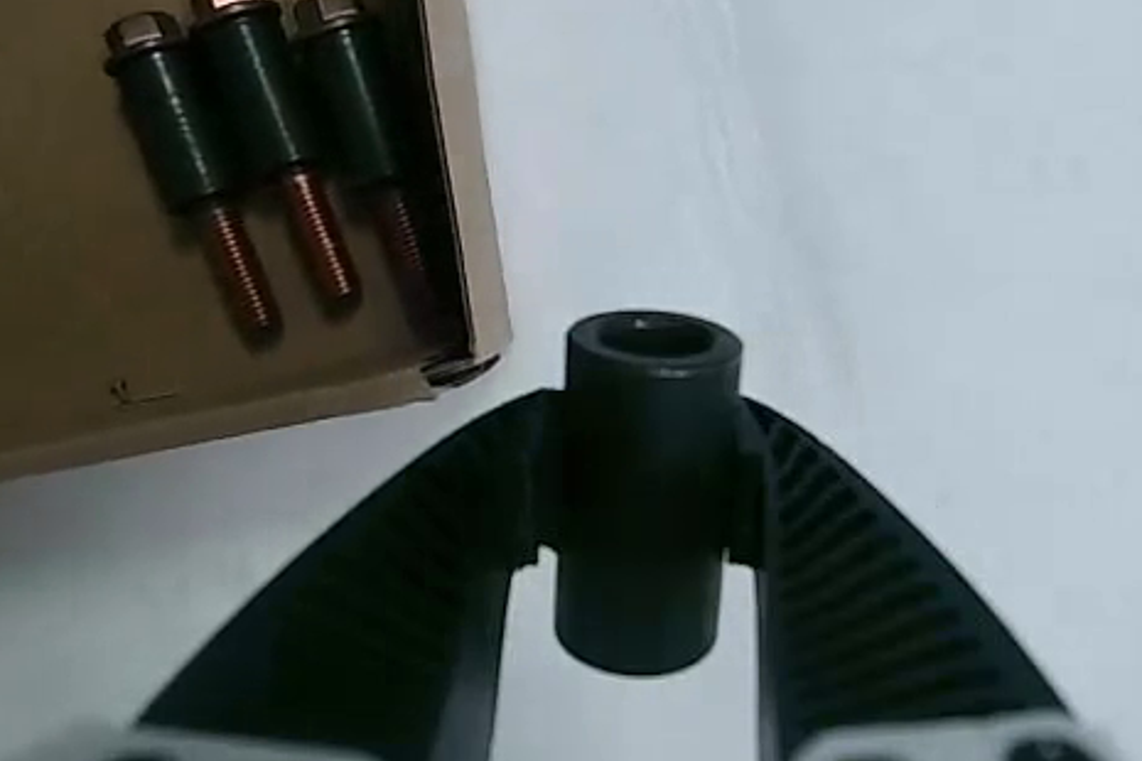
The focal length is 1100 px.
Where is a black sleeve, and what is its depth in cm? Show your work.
Location: (649, 497)
Endpoints: (649, 312), (649, 676)
Span in the image = 676 − 312 = 364 px
Real span ≈ 4.5 cm
Distance from the camera = focal length × real span / span in the image = 1100 × 4.5 / 364 = 13.6 cm
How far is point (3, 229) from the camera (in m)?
0.25
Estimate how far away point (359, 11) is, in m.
0.24
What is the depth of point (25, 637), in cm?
25.5
